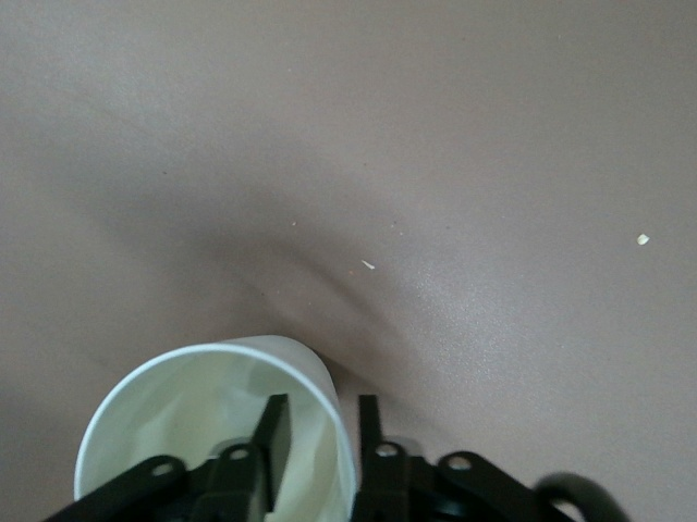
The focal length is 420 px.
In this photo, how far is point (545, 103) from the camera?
0.634 ft

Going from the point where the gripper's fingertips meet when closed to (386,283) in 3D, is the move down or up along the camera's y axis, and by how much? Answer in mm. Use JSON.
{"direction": "up", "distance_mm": 50}

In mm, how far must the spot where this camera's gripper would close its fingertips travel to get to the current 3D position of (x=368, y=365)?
36

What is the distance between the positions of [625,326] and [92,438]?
0.696 feet

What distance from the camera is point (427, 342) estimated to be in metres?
0.19

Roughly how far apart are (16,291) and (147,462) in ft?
0.45

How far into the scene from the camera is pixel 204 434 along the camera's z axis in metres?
0.18

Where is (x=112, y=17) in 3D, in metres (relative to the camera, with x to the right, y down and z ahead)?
(-0.111, -0.115, 0.195)

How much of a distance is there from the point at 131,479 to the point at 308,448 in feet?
0.31

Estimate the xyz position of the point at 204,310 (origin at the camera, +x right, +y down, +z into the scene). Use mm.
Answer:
(-67, 22, 192)

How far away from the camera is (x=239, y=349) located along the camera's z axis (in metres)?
0.13

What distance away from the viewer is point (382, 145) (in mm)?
193

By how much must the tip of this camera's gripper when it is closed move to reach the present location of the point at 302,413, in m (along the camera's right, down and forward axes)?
(-0.011, 0.008, 0.023)

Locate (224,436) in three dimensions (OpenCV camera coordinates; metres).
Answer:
(-0.056, 0.077, 0.185)

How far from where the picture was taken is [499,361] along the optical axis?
191mm

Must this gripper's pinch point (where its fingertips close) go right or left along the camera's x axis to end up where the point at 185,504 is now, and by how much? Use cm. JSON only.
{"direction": "left", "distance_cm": 3.1}

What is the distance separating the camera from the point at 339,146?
0.19 metres

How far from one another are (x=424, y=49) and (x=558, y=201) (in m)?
0.09

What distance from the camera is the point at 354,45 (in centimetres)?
19.4

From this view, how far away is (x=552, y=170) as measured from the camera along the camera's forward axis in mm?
193

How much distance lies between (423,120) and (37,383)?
0.21 metres

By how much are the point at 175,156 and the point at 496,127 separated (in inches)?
5.83
